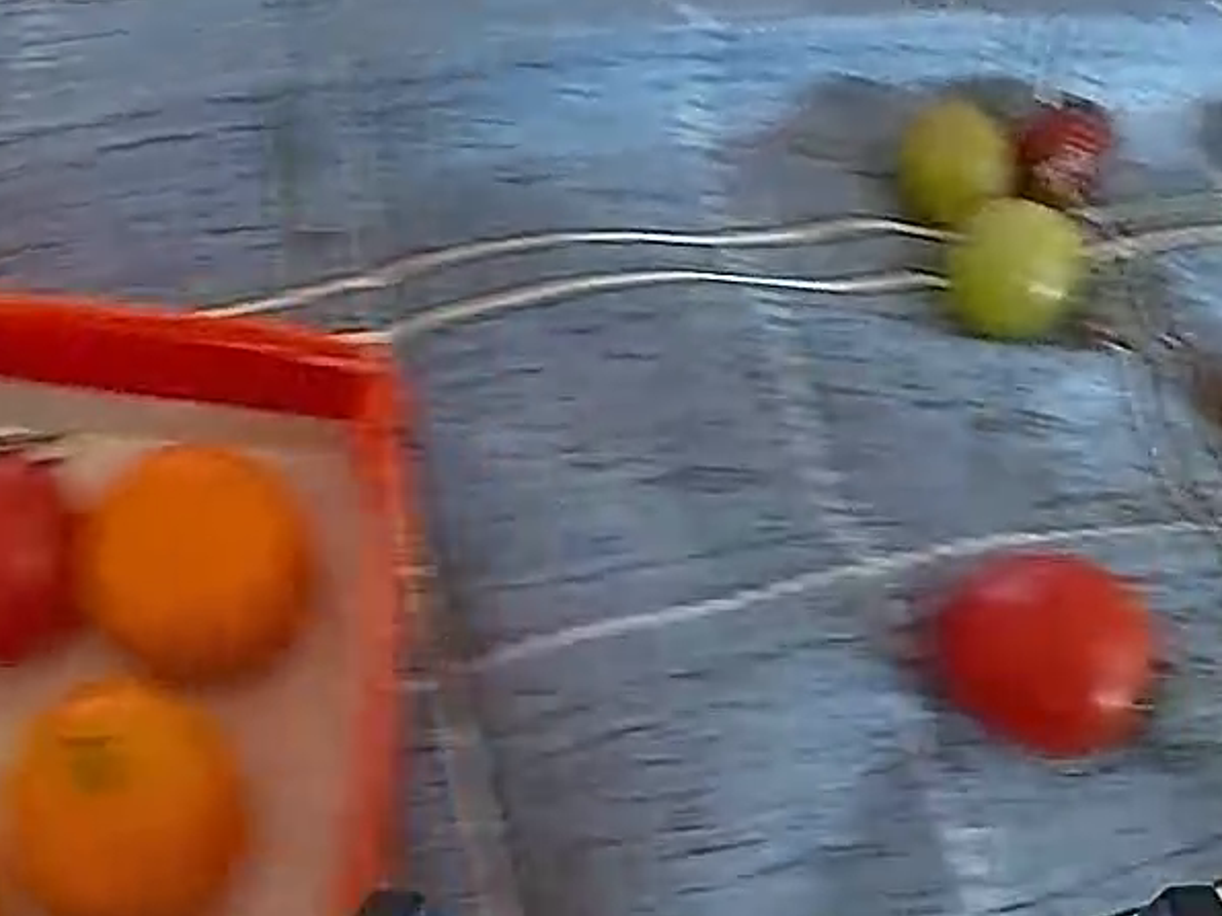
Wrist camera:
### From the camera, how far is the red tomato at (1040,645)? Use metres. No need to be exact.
0.19

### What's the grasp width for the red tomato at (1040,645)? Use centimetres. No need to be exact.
4

